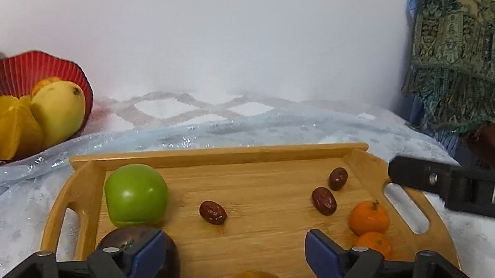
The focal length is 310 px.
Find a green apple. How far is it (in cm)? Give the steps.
Location: (135, 198)
Edge pixels: (104, 196), (169, 193)
Size in the image = sqrt((169 - 104)^2 + (196 - 193)^2) = 65 px
Real size ≈ 5.5 cm
Distance from the camera = focal length * real size / size in the image = 310 * 5.5 / 65 = 26.2 cm
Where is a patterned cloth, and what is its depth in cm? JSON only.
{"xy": [475, 34], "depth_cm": 53.9}
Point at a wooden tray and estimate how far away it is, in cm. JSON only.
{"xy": [264, 152], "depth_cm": 37.1}
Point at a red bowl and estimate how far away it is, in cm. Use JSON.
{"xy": [15, 73], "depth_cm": 39.1}
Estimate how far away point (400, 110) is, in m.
0.78
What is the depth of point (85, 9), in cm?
48.6
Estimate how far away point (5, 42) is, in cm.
46.7
